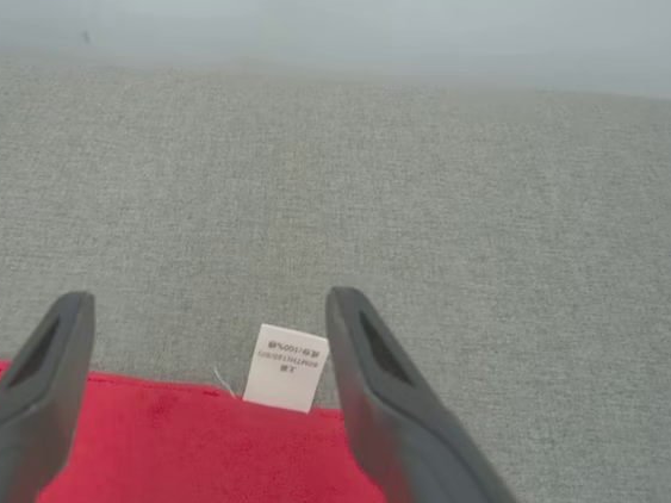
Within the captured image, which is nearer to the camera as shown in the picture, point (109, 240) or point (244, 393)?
point (244, 393)

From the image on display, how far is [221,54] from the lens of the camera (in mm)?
499

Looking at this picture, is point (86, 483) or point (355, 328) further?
point (86, 483)

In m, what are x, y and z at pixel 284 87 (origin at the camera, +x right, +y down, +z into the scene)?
(-0.031, -0.095, 0.346)

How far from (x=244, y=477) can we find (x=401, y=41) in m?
0.396

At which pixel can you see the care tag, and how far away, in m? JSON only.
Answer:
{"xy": [286, 368], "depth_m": 0.227}

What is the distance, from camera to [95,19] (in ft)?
1.528

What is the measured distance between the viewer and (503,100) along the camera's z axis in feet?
1.186

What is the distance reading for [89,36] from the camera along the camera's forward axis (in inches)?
18.81

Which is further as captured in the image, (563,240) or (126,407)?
(563,240)

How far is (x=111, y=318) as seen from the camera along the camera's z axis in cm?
22.9

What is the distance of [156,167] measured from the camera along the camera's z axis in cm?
28.4

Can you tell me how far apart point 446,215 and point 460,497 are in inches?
9.09

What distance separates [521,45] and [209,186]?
0.331m

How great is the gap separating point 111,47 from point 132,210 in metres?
0.291

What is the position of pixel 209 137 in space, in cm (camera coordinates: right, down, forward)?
(-6.6, -6.0, 30.4)

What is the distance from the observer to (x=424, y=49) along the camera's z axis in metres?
0.503

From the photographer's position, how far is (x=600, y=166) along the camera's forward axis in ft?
1.098
